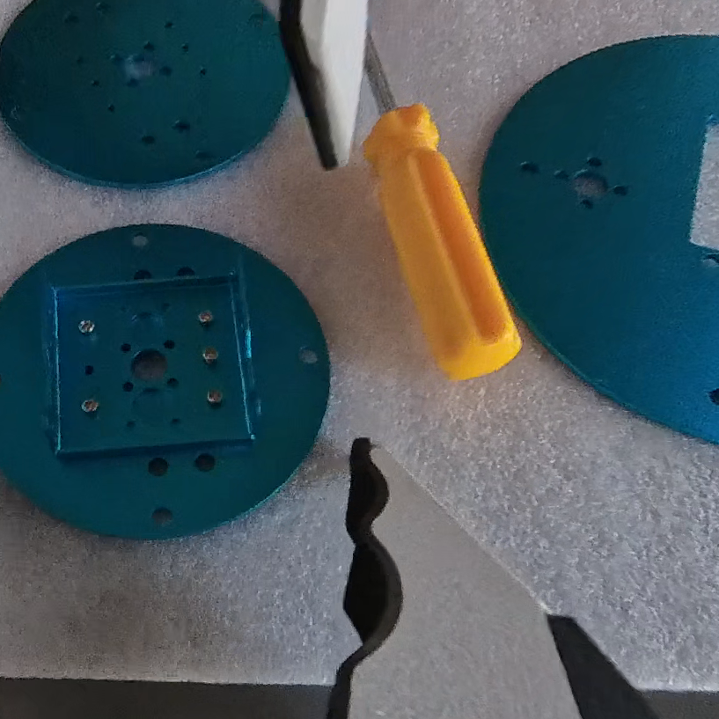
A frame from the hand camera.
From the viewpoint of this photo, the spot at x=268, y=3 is 22.8 centimeters away.
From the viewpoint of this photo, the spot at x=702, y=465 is 17.4 centimeters away.
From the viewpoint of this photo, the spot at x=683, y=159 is 21.7 centimeters away.
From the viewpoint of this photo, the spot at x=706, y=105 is 22.8 centimeters away.
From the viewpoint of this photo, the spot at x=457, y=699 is 7.8 centimeters away.
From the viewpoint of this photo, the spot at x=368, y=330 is 17.7 centimeters away.
